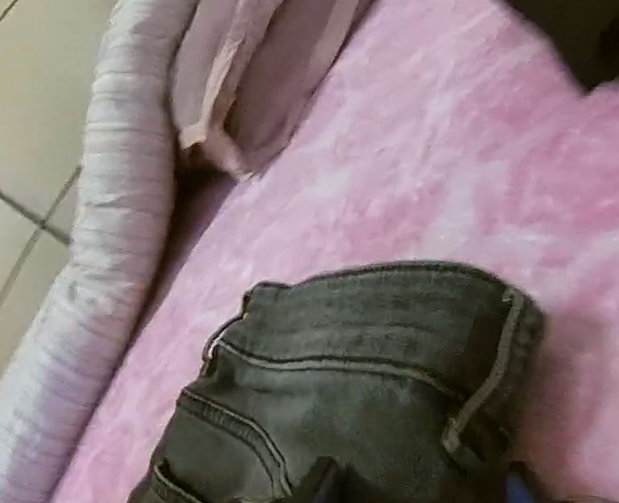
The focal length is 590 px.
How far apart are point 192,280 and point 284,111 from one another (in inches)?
8.95

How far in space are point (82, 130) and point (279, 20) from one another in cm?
149.6

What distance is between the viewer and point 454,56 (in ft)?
1.457

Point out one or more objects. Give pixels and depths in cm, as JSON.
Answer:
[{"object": "rolled pale quilt", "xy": [127, 96], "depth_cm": 74.3}, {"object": "mauve pillow", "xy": [280, 15], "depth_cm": 72.0}, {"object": "back pocket", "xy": [221, 447], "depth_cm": 22.2}]

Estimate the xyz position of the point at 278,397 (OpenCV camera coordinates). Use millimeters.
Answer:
(-11, 49, 199)

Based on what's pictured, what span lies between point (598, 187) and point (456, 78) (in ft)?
0.699

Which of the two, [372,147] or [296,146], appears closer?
[372,147]

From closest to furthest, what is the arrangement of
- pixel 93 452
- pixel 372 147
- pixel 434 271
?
pixel 434 271 < pixel 372 147 < pixel 93 452

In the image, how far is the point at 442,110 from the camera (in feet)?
1.319

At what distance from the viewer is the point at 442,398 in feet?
0.514

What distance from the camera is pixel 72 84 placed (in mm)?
1968

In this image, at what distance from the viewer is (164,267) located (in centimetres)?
82.9

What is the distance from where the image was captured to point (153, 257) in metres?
0.777

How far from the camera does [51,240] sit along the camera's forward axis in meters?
1.986

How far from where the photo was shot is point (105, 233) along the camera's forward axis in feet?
2.490

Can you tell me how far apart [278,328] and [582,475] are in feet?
0.392

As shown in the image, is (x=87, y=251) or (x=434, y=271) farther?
(x=87, y=251)

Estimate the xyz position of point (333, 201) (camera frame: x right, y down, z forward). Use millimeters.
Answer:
(18, -38, 465)
